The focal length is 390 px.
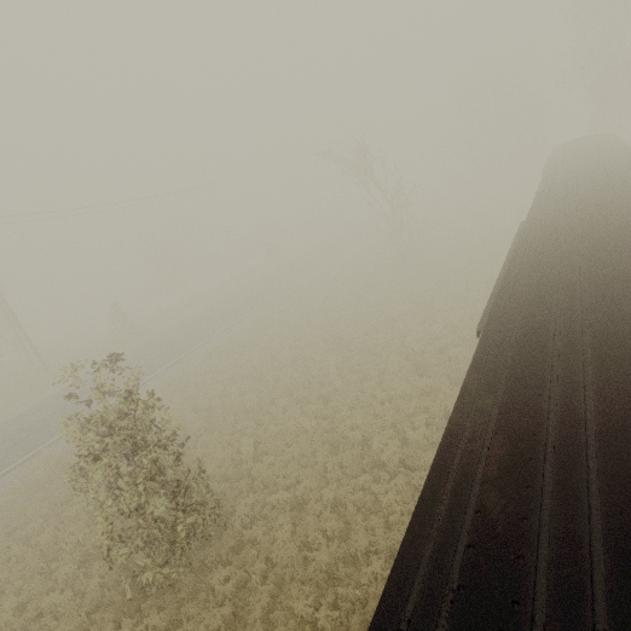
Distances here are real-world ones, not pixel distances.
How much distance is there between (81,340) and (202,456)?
2794 cm

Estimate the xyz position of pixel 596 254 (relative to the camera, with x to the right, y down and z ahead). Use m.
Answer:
(5.14, -1.10, 7.35)

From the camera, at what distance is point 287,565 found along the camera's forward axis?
30.3 ft

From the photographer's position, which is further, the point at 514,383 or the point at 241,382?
the point at 241,382

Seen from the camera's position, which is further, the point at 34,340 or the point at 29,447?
the point at 34,340

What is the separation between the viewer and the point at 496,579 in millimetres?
2574

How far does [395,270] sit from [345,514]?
2216cm

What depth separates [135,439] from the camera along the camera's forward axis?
8.33m

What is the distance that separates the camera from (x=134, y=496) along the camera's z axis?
281 inches

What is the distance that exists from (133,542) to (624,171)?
1877cm

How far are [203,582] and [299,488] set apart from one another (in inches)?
130

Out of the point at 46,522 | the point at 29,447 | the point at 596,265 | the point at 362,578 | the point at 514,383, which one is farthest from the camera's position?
the point at 29,447

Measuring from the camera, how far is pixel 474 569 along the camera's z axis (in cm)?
269

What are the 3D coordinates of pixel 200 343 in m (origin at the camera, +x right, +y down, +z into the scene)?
(-7.91, 1.98, 26.04)

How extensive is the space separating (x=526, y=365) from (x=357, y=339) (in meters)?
14.4

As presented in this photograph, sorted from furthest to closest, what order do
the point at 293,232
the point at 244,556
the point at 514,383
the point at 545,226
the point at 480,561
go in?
the point at 293,232
the point at 545,226
the point at 244,556
the point at 514,383
the point at 480,561

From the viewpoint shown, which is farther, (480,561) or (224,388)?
(224,388)

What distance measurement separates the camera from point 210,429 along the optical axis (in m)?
16.1

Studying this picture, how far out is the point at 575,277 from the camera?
670cm

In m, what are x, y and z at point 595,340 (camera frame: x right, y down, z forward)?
(3.38, 0.31, 4.79)

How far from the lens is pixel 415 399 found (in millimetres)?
13480

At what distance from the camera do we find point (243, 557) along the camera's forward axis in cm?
901
